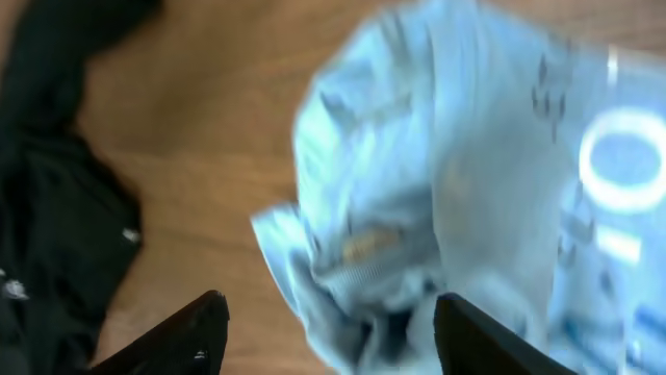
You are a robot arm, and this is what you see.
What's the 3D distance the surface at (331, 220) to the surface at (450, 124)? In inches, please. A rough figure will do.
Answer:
~3 in.
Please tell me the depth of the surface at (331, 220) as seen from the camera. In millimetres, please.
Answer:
~206 mm.
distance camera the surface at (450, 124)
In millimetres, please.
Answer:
~173 mm.
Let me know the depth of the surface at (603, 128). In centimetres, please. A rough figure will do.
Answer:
~15 cm.
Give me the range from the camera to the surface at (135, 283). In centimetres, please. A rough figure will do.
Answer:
~35 cm.
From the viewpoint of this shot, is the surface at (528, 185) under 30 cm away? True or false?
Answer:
True.
